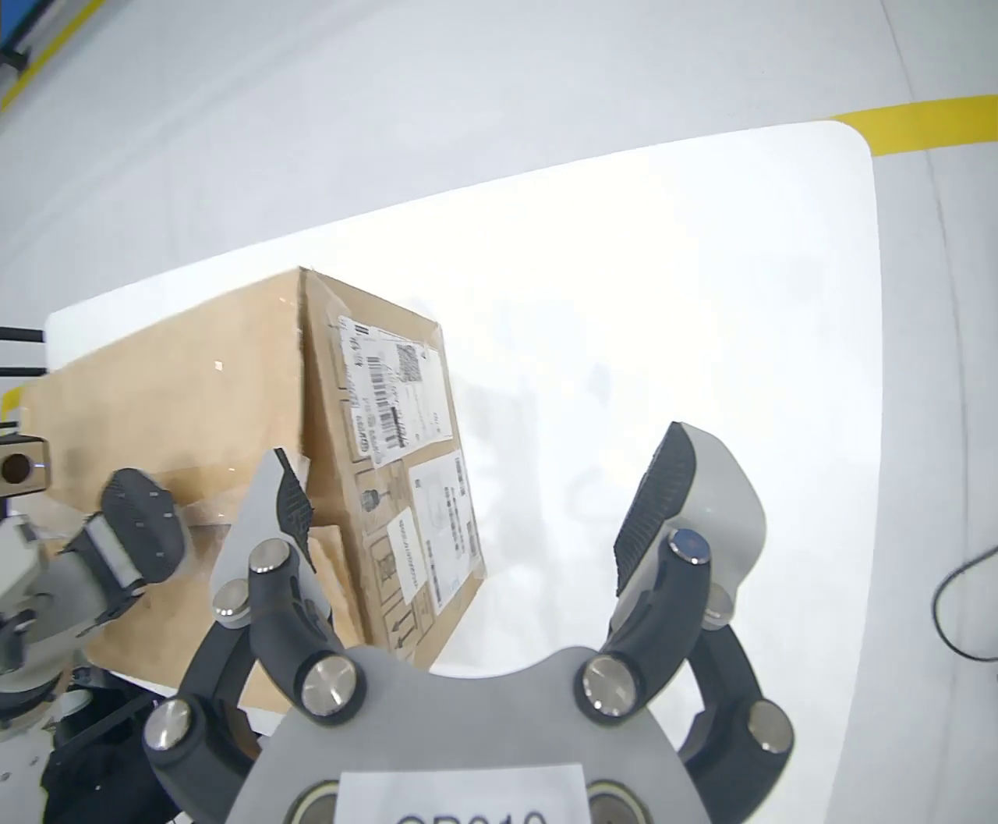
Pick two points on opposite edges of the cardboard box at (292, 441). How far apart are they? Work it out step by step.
True size ≈ 30.7 cm
Edges: (74, 361), (471, 507)
Size in the image = √((471 − 74)² + (507 − 361)²) = 423 px
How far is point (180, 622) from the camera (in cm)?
23.0
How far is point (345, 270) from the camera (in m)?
0.355
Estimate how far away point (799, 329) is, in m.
0.256
